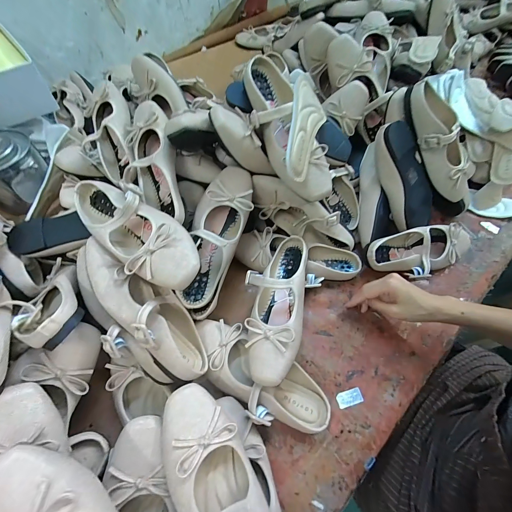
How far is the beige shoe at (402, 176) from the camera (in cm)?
49.9
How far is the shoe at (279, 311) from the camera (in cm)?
41.2
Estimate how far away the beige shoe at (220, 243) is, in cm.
43.2
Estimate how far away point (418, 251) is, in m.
0.459
